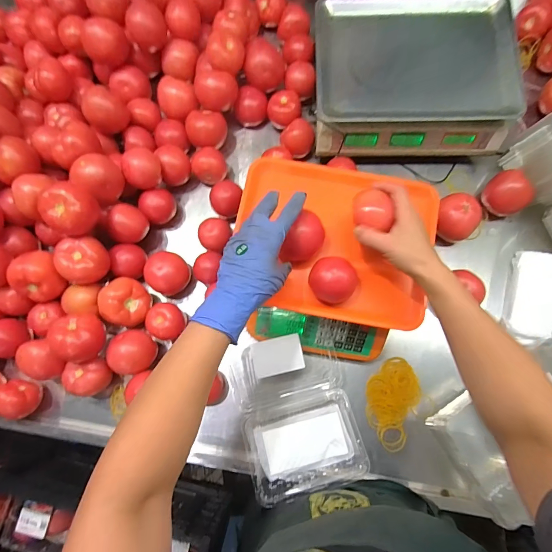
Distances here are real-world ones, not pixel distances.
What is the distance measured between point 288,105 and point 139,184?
0.303 meters

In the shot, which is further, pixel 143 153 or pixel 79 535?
pixel 143 153

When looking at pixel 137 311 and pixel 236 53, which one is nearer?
pixel 137 311

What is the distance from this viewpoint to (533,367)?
12.35 inches

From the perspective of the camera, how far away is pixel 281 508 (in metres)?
0.449

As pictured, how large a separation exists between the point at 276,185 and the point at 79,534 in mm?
457

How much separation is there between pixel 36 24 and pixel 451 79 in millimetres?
726

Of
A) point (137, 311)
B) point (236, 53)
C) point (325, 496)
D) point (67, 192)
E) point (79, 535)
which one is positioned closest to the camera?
point (79, 535)

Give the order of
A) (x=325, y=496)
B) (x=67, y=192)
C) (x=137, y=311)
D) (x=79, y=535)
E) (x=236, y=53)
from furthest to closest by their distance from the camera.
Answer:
(x=236, y=53)
(x=137, y=311)
(x=67, y=192)
(x=325, y=496)
(x=79, y=535)

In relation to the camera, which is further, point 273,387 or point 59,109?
point 59,109

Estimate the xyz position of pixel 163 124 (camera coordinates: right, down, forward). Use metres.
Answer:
(-0.204, -0.273, 0.652)

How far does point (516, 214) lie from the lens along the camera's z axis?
1.986ft

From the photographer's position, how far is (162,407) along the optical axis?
0.296 metres

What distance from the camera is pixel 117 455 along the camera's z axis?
0.266 metres

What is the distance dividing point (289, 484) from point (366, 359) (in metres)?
0.233

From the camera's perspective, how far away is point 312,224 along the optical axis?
0.463 metres

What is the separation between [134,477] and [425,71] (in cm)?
71.3

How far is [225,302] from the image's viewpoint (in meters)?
0.361

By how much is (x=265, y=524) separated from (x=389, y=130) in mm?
656

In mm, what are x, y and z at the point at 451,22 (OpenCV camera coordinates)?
(301, -428, 599)

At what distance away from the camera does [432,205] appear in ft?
1.633

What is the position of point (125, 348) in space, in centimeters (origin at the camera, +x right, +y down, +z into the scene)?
(-24.2, 12.0, 54.2)

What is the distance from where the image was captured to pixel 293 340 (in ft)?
1.725
